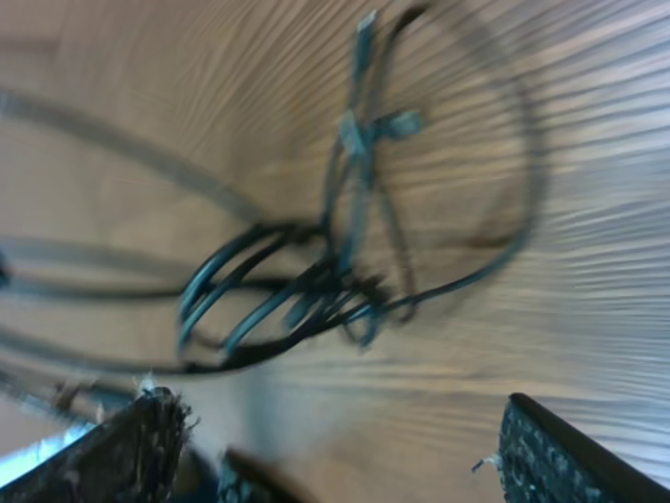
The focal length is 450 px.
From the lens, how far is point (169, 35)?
1.609 feet

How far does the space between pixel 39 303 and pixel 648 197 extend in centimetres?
103.2

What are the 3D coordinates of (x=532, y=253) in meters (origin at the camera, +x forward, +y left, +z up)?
(0.225, -0.100, -0.001)

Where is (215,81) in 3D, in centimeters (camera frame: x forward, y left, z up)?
(43.5, 11.4, 16.2)

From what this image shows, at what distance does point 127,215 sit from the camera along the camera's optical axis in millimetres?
803

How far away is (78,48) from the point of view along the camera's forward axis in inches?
31.05

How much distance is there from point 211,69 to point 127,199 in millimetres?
423

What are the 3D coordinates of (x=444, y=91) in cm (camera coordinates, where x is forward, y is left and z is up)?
(24.2, -5.9, 8.6)

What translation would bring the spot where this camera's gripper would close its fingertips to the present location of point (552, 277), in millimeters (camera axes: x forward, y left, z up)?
(125, -105, 22)

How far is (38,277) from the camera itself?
0.91 meters

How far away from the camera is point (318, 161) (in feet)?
1.12

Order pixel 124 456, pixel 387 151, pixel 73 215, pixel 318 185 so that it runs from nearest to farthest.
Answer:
1. pixel 124 456
2. pixel 387 151
3. pixel 318 185
4. pixel 73 215

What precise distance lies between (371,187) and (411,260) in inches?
2.18

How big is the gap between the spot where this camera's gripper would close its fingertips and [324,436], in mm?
376

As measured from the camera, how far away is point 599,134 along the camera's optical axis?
7.38 inches

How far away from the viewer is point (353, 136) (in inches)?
12.02

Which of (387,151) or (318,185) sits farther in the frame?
(318,185)

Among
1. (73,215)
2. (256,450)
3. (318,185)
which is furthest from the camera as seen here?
(73,215)

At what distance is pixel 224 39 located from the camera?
40.5 centimetres

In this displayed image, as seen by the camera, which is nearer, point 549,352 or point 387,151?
point 549,352

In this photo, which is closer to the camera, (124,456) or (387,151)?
(124,456)

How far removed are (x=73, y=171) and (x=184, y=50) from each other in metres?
0.62

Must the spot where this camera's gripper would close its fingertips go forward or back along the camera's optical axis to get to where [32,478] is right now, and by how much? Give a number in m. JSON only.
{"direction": "back", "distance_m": 0.034}

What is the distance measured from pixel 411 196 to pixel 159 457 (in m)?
0.22

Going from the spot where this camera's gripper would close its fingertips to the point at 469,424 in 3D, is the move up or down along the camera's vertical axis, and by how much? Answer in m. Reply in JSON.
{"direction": "down", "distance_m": 0.076}

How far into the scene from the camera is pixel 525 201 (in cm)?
22.1

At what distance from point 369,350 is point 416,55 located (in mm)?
211
